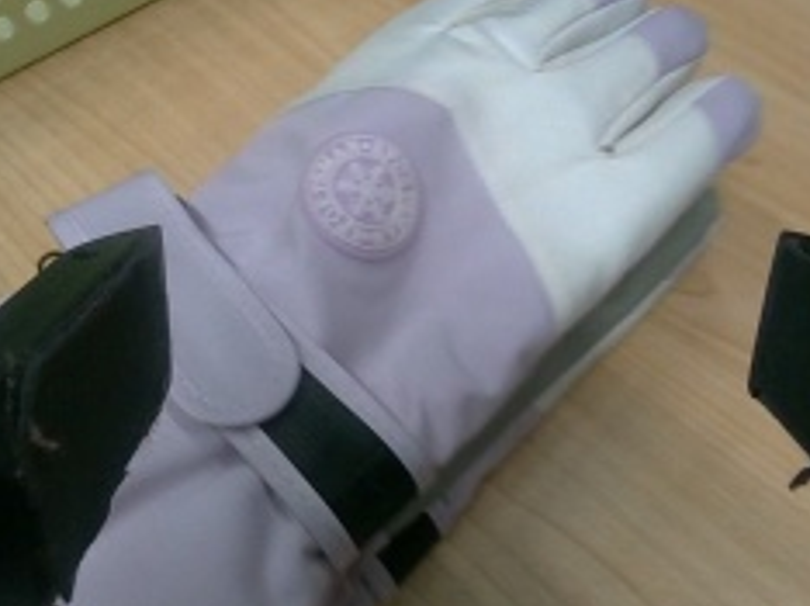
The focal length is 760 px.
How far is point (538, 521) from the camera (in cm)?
20.0
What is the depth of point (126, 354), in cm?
8.2
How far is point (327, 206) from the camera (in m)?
0.165
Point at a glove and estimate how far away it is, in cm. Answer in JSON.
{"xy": [427, 223], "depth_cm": 17.3}
